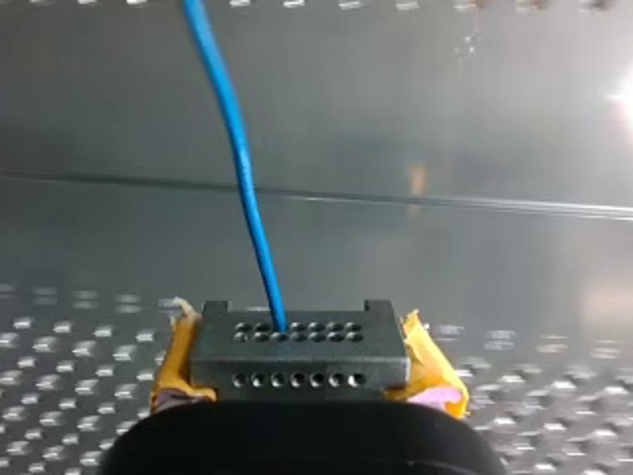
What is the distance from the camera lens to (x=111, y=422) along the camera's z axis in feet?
0.918

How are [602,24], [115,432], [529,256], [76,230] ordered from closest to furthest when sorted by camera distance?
[602,24]
[529,256]
[76,230]
[115,432]

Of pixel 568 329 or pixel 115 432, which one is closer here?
pixel 568 329

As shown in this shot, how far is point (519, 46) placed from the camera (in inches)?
8.34

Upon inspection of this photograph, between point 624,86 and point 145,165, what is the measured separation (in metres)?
0.179

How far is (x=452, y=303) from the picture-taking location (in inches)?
9.51

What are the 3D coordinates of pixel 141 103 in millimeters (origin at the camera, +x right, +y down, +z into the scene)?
(-69, -53, 235)

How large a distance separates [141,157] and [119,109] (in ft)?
0.066

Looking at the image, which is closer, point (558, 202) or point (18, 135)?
point (558, 202)

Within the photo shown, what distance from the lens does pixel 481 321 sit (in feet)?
0.794

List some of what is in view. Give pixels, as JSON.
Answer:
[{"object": "blue cable", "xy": [248, 187]}]

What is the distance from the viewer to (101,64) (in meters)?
0.232

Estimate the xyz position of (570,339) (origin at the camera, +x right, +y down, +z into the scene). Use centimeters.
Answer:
(10.0, 4.0, 23.9)

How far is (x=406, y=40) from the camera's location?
0.216m

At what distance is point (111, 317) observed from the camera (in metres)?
0.264

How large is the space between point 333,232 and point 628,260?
110mm

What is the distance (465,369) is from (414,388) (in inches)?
5.88

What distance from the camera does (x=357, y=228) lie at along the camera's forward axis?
0.238m
